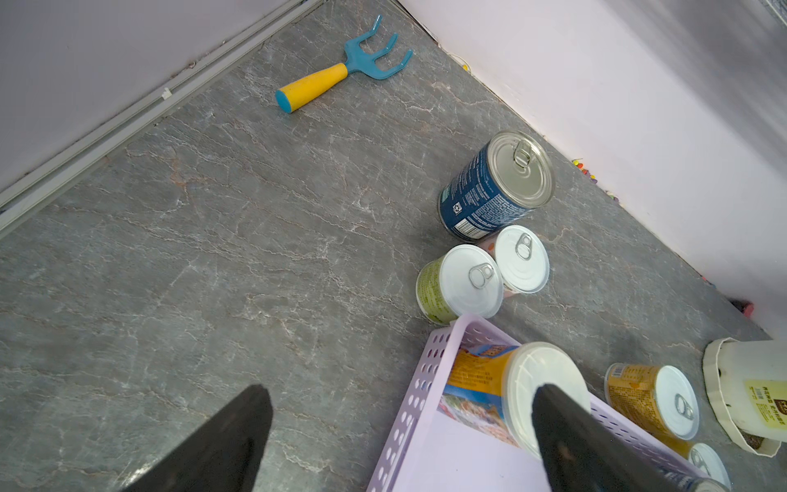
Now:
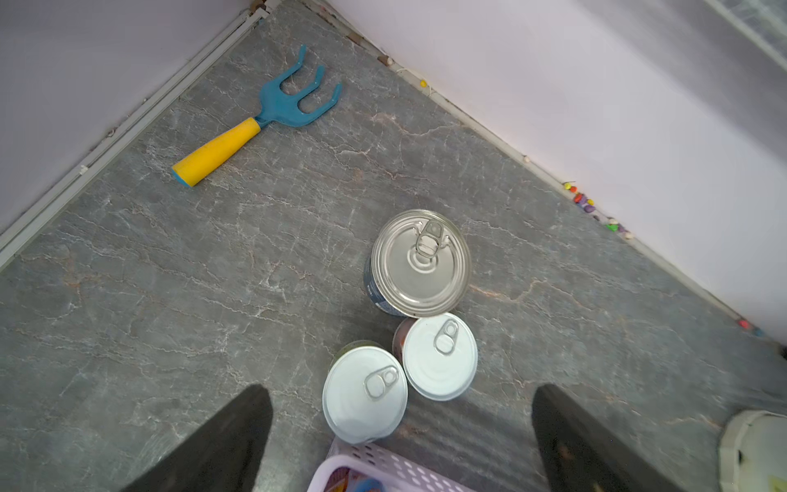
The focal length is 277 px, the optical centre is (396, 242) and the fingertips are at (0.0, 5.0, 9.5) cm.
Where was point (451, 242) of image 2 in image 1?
[537, 159]
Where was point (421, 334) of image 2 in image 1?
[505, 242]
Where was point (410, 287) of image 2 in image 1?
[514, 186]
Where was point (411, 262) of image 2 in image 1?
[513, 166]
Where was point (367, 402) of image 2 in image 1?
[471, 290]
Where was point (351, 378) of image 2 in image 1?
[458, 269]
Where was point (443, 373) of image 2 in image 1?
[525, 273]
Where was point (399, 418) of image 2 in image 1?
[499, 305]
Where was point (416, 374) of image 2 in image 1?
[505, 272]
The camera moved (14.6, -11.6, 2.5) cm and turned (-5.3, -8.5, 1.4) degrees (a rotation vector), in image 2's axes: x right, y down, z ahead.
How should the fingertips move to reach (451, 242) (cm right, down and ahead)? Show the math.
Same point in image 1: (537, 159)
Lens distortion: small
Without the rotation = (537, 159) rotated by (5.3, 8.5, -1.4) degrees = (597, 116)
Parallax in x = 597 − 451 = 146 px
Pixels from centre = 597 − 396 = 201 px
Depth = (focal length × move right − pixels from centre × move ahead) / parallax = (277 × 14.6 − 201 × 2.5) / 146 = (4044.2 − 502.5) / 146 = 3541.7 / 146 = 24.3 cm
Right of the camera = (x − centre x) × depth / focal length = (451 − 396) × 24.3 / 277 = 4.8 cm
Down from the camera = (y − centre y) × depth / focal length = (242 − 242) × 24.3 / 277 = 0.0 cm
From the fingertips = (right, down, depth) − fingertips = (4.8, 0.0, 24.3) − (0.0, 5.0, 9.5) = (4.8, -5.0, 14.8) cm
Between the fingers? no
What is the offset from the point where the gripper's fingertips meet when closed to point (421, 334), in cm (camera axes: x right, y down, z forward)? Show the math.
Same point in image 1: (505, 242)
Lens distortion: small
Without the rotation = (505, 242) rotated by (5.3, 8.5, -1.4) degrees = (556, 212)
Parallax in x = 556 − 421 = 135 px
Pixels from centre = 556 − 396 = 160 px
Depth = (focal length × move right − pixels from centre × move ahead) / parallax = (277 × 14.6 − 160 × 2.5) / 135 = (4044.2 − 400) / 135 = 3644.2 / 135 = 27.0 cm
Right of the camera ≈ 2.4 cm
Down from the camera ≈ 8.4 cm
From the fingertips = (right, down, depth) − fingertips = (2.4, 8.4, 27.0) − (0.0, 5.0, 9.5) = (2.4, 3.4, 17.5) cm
Between the fingers? no
